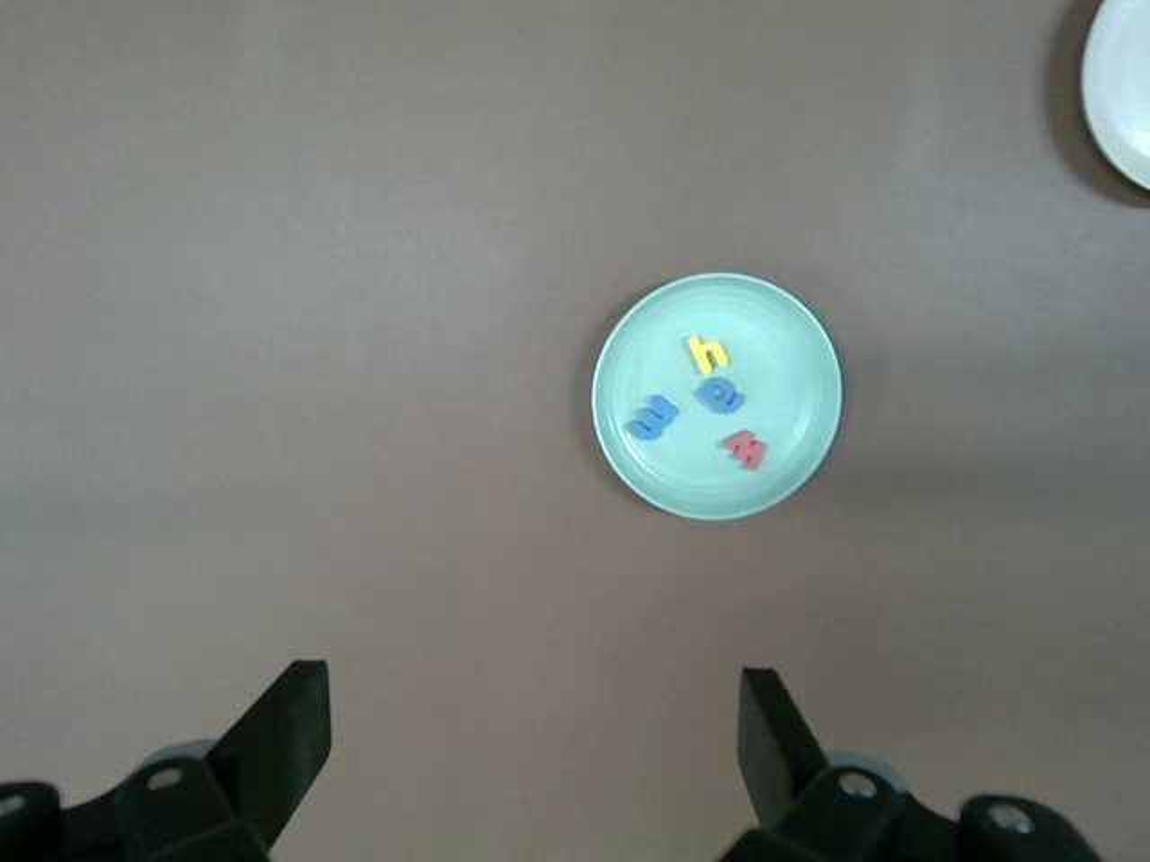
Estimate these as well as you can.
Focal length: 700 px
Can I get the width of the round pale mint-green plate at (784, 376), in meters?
0.200 meters.
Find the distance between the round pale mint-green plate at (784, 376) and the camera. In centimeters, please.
57.4 centimeters.
